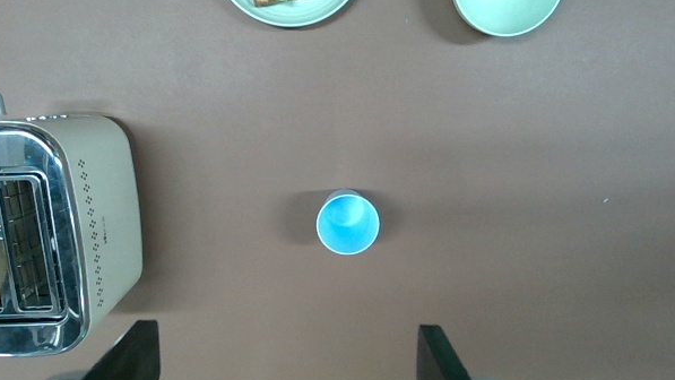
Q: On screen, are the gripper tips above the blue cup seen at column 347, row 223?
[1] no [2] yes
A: 1
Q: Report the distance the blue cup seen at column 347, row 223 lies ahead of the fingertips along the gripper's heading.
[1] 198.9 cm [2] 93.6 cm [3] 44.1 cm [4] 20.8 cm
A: 3
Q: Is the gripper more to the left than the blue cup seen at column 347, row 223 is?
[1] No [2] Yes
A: 2
